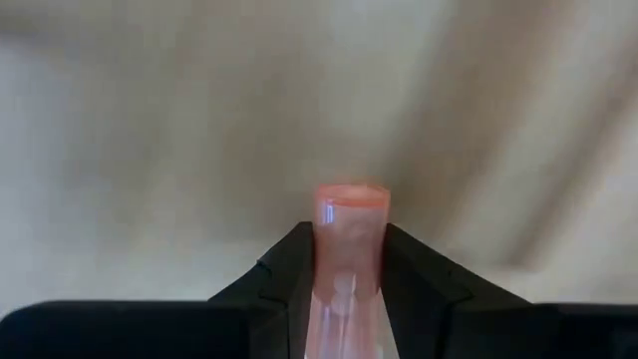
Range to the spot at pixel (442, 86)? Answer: Approx. 10.7 centimetres.
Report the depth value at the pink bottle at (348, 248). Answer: Approx. 10.1 centimetres.
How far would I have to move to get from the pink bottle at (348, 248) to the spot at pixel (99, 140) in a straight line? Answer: Approx. 8.2 centimetres.
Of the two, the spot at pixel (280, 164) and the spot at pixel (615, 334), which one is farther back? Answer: The spot at pixel (280, 164).
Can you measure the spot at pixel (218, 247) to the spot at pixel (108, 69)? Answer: Approx. 6.4 centimetres.
